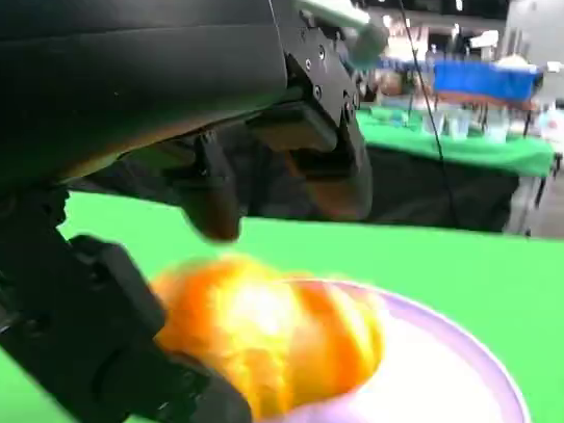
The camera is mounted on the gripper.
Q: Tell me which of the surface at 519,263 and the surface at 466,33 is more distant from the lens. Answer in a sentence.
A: Between the surface at 519,263 and the surface at 466,33, the more distant from the lens is the surface at 466,33.
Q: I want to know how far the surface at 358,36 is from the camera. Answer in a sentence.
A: The camera sees the surface at 358,36 at a depth of 61.1 inches.
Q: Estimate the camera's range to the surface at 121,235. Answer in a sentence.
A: The surface at 121,235 appears at a camera distance of 18.2 inches.
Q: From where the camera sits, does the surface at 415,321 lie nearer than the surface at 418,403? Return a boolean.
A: false
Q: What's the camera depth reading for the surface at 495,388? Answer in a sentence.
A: The surface at 495,388 is at a depth of 9.2 inches.
